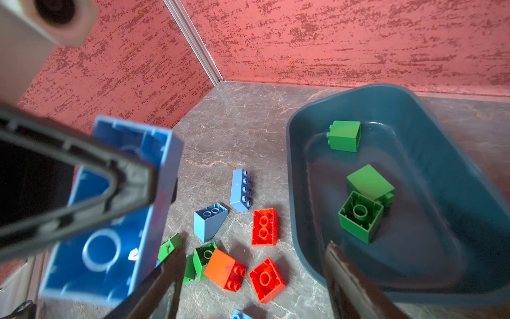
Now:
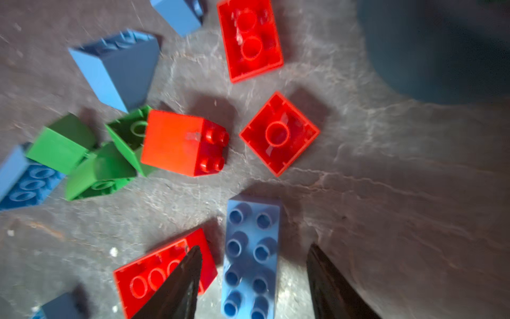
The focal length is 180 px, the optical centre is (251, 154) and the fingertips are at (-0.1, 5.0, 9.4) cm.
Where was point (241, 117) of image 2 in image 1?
[254, 262]
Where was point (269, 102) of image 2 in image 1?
[264, 261]
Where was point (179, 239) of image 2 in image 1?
out of view
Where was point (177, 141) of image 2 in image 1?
[221, 268]
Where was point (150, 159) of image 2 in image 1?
[207, 273]
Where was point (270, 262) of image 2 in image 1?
out of view
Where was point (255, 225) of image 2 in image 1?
out of view
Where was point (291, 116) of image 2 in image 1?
[273, 271]
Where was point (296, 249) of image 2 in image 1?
out of view
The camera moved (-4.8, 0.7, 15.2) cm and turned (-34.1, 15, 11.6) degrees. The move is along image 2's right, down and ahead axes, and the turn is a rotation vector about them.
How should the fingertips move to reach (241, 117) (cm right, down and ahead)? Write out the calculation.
Same point in image 1: (254, 262)
Lens distortion: small, but non-square pixels can throw off triangulation
Depth by eye ≈ 12.8 cm
Right of the camera ≈ -0.8 cm
Down from the camera ≈ -2.5 cm
Offset = (right, down, depth) − fingertips = (-0.8, -2.5, 12.8) − (-0.1, 5.0, 9.4) = (-0.7, -7.5, 3.4) cm
Would the fingertips close on that exact spot? no
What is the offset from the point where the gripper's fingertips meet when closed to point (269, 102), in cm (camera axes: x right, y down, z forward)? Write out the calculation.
Same point in image 1: (264, 261)
Lens distortion: small, but non-square pixels can throw off triangulation
Depth by eye ≈ 9.9 cm
Right of the camera ≈ 1.0 cm
Down from the camera ≈ -2.7 cm
Offset = (right, down, depth) − fingertips = (1.0, -2.7, 9.9) − (-0.1, 5.0, 9.4) = (1.1, -7.7, 0.5) cm
Would the fingertips close on that exact spot? no
